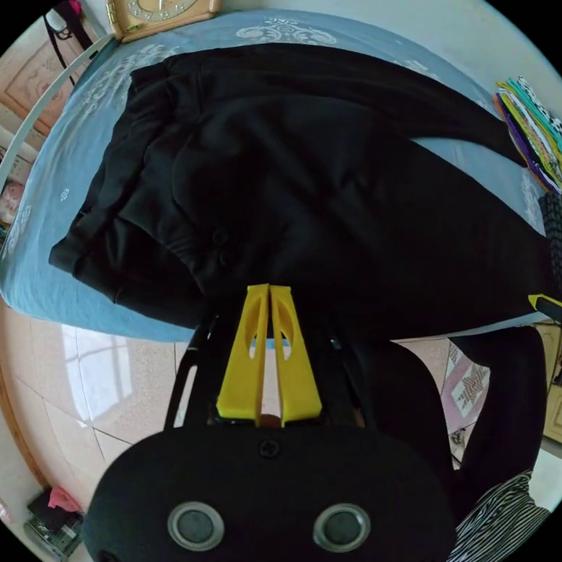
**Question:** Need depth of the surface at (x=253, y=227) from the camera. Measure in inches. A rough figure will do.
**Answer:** ~7 inches

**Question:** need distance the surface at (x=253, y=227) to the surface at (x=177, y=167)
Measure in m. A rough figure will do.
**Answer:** ~0.11 meters

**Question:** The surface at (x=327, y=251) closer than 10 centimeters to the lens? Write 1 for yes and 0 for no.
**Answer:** 0

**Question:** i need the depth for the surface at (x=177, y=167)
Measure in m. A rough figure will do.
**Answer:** ~0.17 meters

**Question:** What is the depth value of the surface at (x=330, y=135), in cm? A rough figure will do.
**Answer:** ~19 centimeters

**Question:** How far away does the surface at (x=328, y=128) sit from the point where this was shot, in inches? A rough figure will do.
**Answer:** ~8 inches

